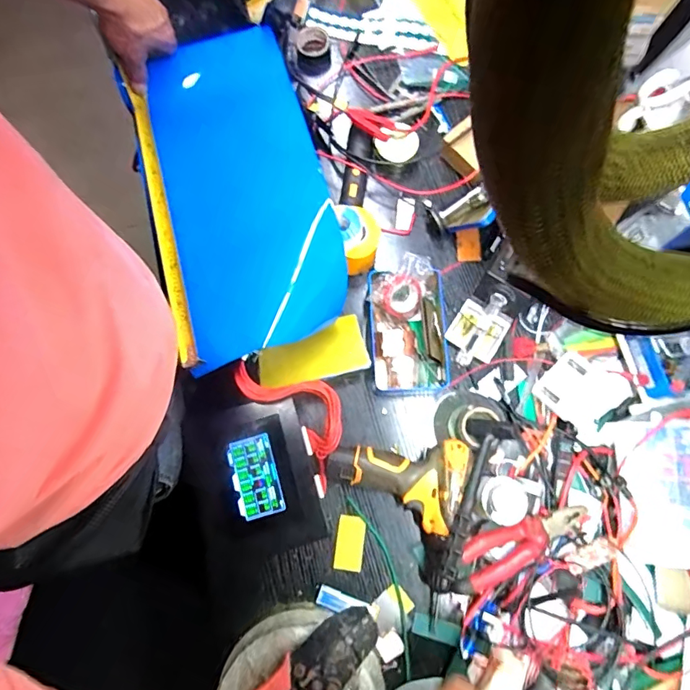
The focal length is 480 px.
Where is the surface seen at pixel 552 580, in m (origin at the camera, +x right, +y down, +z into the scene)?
(0.275, 0.311, 0.636)

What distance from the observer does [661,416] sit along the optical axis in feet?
2.077

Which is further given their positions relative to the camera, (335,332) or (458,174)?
(458,174)

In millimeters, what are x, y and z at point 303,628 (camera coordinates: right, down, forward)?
(-47, 320, 541)

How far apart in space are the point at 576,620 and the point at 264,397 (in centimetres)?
47.4

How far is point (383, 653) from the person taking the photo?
0.603m

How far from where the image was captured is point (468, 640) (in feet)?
1.919

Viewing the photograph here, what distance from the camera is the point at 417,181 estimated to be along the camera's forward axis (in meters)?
0.776

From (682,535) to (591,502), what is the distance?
0.342ft

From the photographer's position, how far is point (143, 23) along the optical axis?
2.003 ft

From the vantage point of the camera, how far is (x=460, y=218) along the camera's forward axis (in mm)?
719

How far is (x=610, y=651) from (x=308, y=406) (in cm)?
48.6

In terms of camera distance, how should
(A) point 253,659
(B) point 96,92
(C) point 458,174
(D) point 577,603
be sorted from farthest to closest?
(B) point 96,92 > (C) point 458,174 > (D) point 577,603 > (A) point 253,659

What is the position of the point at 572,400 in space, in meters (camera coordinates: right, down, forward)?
(0.307, 0.075, 0.649)

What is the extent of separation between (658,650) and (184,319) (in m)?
0.702

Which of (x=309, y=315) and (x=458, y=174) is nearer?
(x=309, y=315)

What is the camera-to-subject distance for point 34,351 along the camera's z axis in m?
0.288

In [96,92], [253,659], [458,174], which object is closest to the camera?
[253,659]

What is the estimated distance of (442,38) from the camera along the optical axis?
81.7 cm

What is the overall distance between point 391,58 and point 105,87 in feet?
5.211

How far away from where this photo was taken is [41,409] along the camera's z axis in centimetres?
28.9

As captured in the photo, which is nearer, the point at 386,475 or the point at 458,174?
the point at 386,475

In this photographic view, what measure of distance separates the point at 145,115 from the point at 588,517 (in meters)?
0.826
